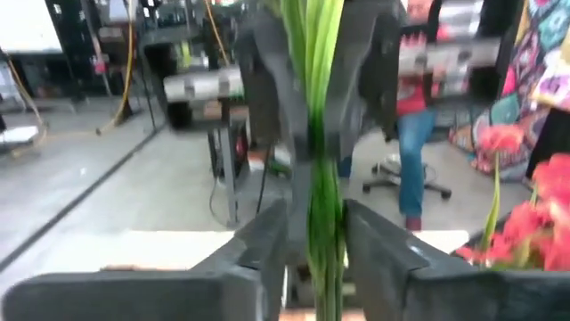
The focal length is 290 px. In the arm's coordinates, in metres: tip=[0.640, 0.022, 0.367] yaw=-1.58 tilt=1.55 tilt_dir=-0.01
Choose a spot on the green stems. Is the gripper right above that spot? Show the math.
Green stems: at (321, 214)
Going straight down, the gripper lands at: (314, 213)
Gap right in the image ≈ 0.002 m
Gap up in the image ≈ -0.005 m
Image right, in the arm's axes = (cos(yaw), sin(yaw)) = (cos(-1.58), sin(-1.58)) = (-0.009, -1.000)
Image up, in the arm's axes = (-sin(yaw), cos(yaw)) = (1.000, -0.009)
Move = gap right * image right + gap up * image up = 0.002 * (-0.009, -1.000) + (-0.005) * (1.000, -0.009) = (-0.005, -0.002) m
Target = tip + move = (0.640, 0.022) + (-0.005, -0.002) = (0.635, 0.020) m
Distance to move = sqrt((-0.005)^2 + (-0.002)^2) = 0.005 m
Lined up (within 0.02 m)? 0.005 < 0.02, so yes
